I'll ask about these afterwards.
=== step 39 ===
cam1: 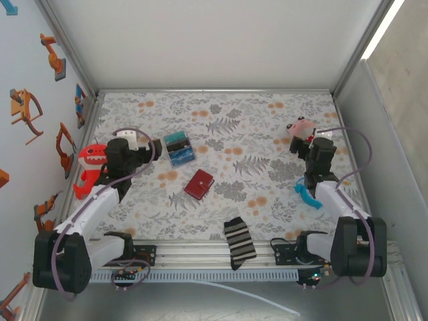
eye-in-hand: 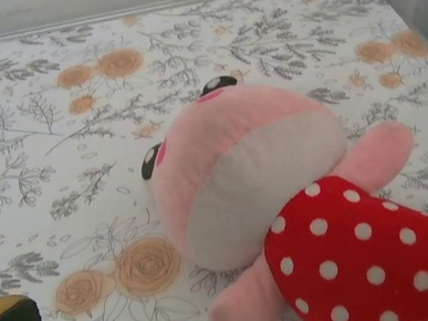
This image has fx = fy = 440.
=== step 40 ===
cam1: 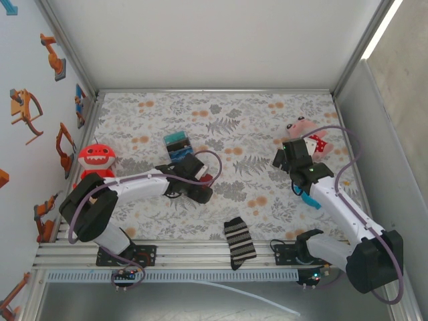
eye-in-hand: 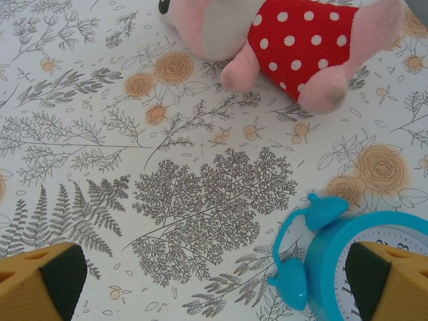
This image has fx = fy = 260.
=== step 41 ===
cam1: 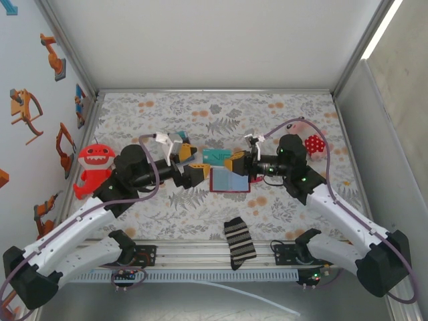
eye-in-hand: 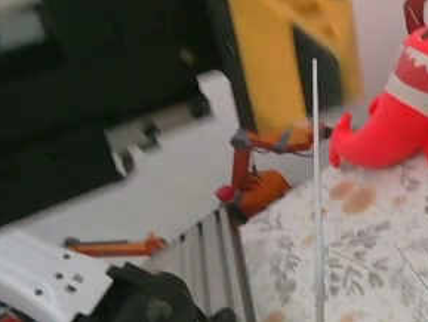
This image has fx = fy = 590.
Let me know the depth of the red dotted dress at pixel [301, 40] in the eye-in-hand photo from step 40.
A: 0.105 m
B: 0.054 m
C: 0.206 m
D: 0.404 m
C
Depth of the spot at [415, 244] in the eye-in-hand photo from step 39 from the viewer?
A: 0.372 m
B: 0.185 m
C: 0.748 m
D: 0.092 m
B
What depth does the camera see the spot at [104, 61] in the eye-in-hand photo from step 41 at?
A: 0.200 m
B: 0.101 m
A
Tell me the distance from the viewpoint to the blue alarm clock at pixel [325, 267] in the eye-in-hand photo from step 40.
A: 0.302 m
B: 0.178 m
B
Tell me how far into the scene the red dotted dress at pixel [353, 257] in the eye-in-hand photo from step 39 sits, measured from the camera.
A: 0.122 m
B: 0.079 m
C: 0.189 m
C
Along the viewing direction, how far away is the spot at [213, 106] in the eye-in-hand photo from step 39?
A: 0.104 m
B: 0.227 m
B
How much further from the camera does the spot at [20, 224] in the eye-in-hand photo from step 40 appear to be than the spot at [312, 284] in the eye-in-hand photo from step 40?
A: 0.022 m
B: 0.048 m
B
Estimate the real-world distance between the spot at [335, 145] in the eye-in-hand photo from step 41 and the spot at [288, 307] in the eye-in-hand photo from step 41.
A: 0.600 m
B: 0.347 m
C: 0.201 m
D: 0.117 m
C
